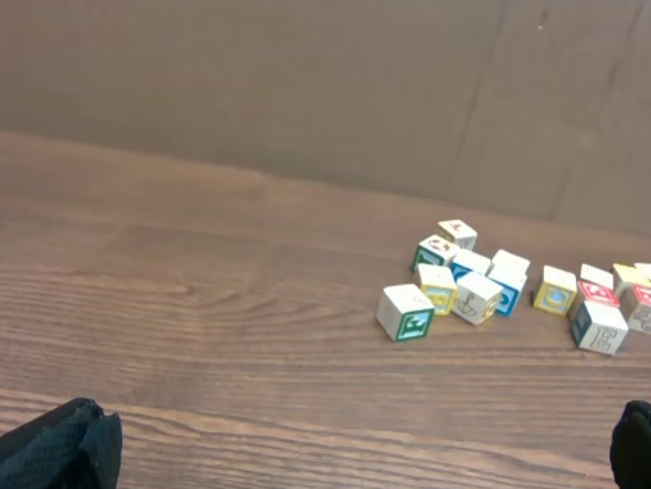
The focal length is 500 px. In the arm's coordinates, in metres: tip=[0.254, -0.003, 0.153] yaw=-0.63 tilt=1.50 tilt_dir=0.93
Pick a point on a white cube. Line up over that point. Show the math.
White cube: pixel (477, 300)
Where the gripper would land: below the image
Offset right in the image ≈ 0.134 m
Offset up in the image ≈ 0.266 m
Image right, in the arm's axes = (cos(yaw), sin(yaw)) = (cos(-0.63), sin(-0.63)) = (0.808, -0.589)
Image up, in the arm's axes = (-sin(yaw), cos(yaw)) = (0.589, 0.808)
Move = offset right × image right + offset up × image up = 0.134 × (0.808, -0.589) + 0.266 × (0.589, 0.808) = (0.265, 0.136) m
Target = tip + move = (0.254, -0.003) + (0.265, 0.136) = (0.519, 0.133) m
Length of the move = √(0.265² + 0.136²) = 0.298 m
Lined up to begin with (within 0.02 m)? 0.298 ≥ 0.02, so no
